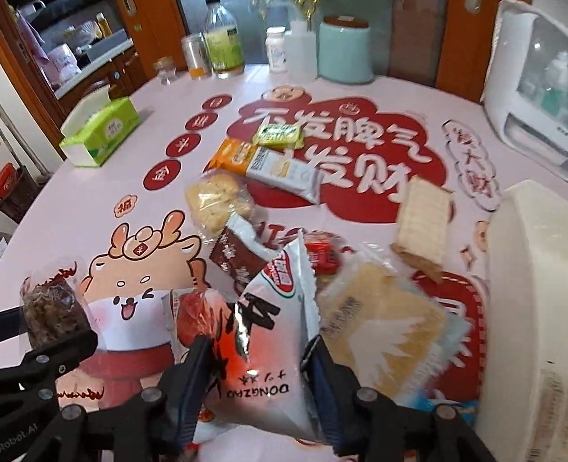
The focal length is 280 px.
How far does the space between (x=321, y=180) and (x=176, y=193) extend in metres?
0.174

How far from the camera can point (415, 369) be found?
16.2 centimetres

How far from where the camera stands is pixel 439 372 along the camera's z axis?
0.606 ft

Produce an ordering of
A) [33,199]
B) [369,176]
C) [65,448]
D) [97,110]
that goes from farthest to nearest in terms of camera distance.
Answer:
1. [33,199]
2. [97,110]
3. [369,176]
4. [65,448]

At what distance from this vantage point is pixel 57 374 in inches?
3.24

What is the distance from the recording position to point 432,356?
0.166 metres

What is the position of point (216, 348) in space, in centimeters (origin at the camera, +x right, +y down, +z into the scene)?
(-2.7, 4.7, 10.1)

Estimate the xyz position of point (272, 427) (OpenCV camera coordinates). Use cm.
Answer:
(-0.3, 7.3, 8.4)

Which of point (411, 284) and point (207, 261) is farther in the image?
point (207, 261)

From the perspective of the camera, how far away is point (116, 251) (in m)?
0.275

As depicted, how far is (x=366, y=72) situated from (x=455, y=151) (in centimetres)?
22.9

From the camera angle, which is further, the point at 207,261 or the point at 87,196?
the point at 87,196

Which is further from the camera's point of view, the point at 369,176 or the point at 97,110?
the point at 97,110

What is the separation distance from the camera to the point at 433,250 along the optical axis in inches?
9.44

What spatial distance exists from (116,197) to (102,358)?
8.65 inches

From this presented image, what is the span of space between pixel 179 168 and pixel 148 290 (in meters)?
0.179

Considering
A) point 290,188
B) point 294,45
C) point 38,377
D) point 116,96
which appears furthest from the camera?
point 116,96

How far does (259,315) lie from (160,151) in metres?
0.366

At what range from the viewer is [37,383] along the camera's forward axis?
68 millimetres

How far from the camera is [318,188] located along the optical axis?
29.9cm

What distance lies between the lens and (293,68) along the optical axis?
0.472 meters

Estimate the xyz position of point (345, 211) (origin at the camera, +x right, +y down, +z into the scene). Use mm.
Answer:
(64, -21, 286)

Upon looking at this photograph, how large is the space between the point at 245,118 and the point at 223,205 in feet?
0.695
